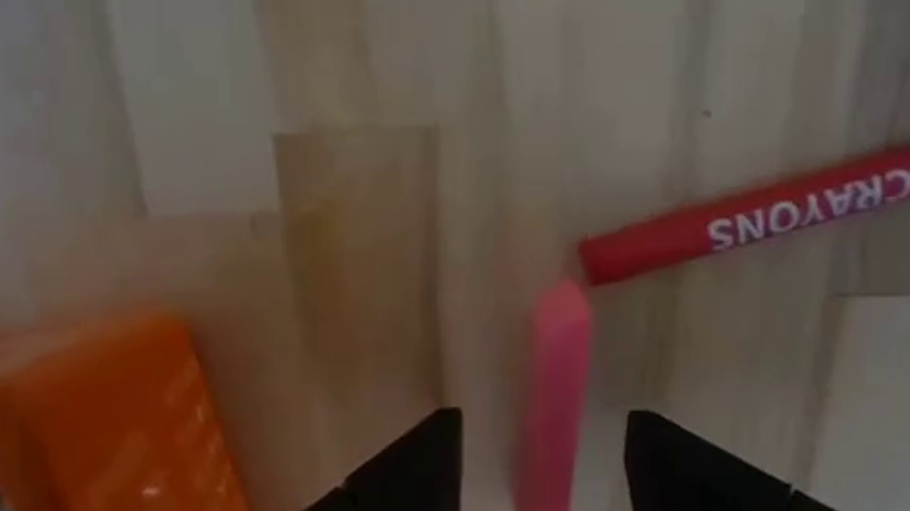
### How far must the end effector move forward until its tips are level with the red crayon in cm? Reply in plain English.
Along the tool axis, the red crayon sits beyond the tool tip by 0.5cm.

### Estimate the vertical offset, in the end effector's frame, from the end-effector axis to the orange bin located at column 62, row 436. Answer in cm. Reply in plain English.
In the tool frame, the up-or-down offset from the tool line to the orange bin is 2.1cm up.

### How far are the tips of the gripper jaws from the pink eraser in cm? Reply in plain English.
Straight-line range from the fingertips to the pink eraser: 0.6cm.

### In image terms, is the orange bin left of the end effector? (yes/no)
yes

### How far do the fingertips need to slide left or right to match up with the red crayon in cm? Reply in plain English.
The side offset from the fingertips to the red crayon works out to 4.5cm right.

